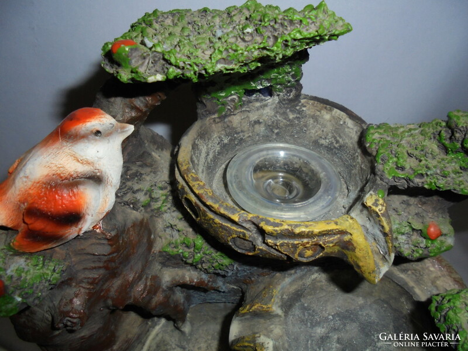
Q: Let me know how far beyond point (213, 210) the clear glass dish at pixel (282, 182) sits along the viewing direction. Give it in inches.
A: 2.7
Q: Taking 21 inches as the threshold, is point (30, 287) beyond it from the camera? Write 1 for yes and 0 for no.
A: 0
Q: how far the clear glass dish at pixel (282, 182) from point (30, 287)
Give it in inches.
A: 5.8
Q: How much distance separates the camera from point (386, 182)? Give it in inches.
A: 10.2
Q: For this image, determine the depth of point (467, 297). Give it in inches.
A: 9.6
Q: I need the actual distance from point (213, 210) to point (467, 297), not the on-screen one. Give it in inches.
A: 5.0
